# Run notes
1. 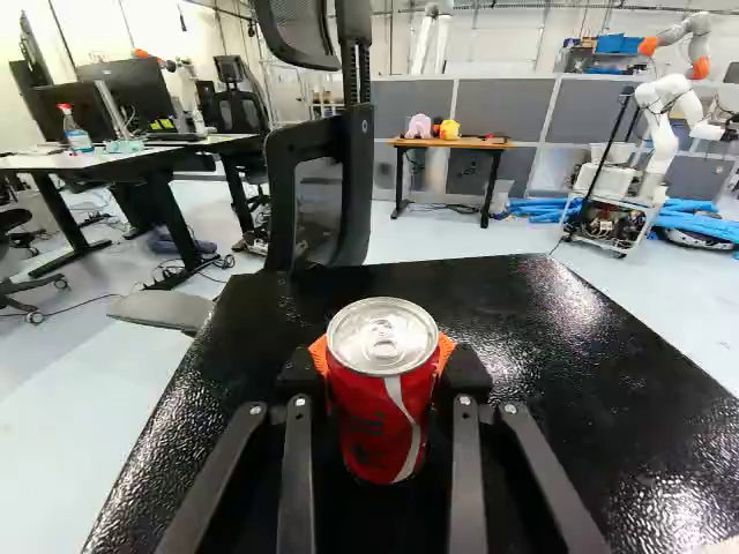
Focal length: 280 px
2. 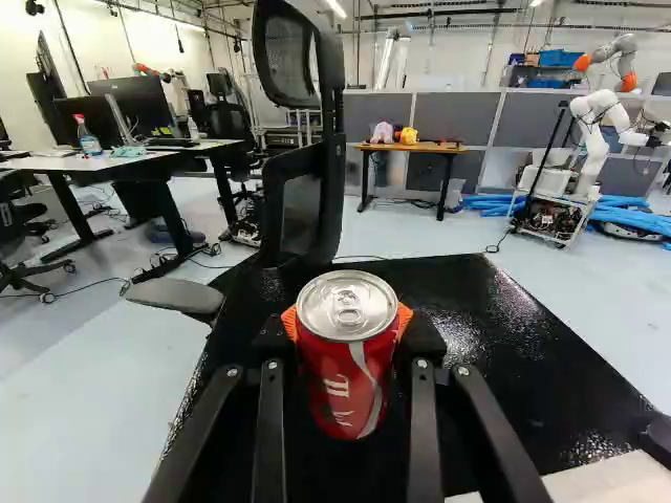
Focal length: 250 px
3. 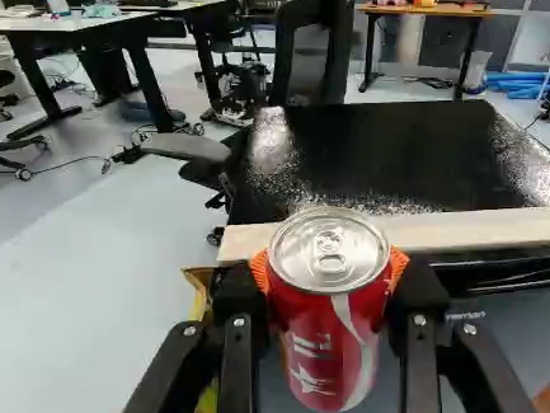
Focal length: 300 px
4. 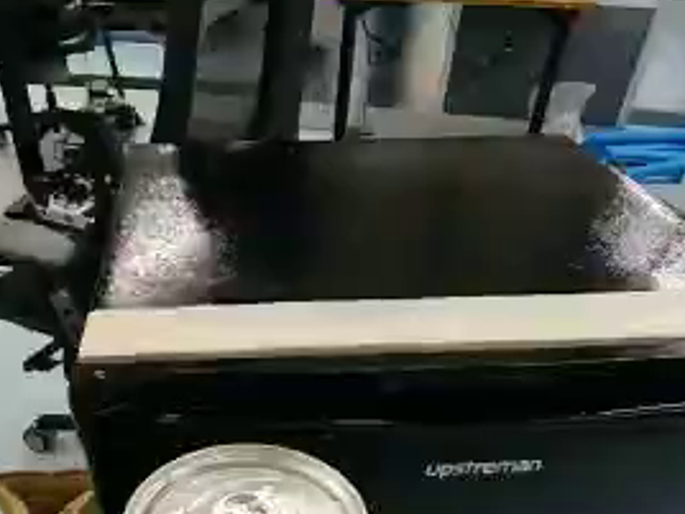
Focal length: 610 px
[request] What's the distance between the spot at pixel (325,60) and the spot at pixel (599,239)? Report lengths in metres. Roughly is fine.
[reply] 3.2
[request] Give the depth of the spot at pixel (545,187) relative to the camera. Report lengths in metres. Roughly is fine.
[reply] 0.6
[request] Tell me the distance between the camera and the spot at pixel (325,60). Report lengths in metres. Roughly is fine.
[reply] 3.6
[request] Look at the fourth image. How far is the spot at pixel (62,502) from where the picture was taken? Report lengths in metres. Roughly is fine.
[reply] 0.8
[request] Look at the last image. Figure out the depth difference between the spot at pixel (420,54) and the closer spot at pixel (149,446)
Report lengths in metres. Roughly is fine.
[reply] 3.1
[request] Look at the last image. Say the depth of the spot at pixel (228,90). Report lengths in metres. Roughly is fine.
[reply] 0.8
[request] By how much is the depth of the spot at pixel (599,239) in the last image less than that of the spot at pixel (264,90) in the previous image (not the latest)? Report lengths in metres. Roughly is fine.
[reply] 1.9
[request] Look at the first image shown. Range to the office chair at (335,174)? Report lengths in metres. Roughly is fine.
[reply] 0.5
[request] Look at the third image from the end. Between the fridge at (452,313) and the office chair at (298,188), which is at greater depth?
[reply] office chair
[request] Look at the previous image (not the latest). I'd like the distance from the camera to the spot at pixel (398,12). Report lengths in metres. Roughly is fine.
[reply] 2.2
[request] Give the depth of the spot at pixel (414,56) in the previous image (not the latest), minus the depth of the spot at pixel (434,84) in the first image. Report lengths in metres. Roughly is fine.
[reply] 0.4
